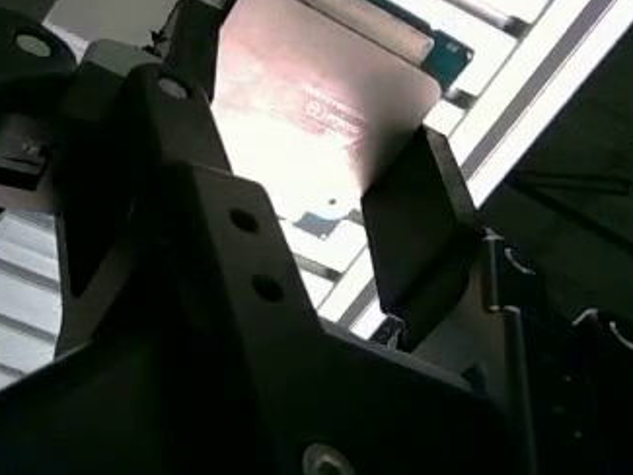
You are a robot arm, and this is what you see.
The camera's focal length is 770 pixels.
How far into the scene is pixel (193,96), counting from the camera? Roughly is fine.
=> ~11 centimetres
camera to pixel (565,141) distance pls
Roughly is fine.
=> ~134 centimetres
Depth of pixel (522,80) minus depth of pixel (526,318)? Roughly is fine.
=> ~24 centimetres
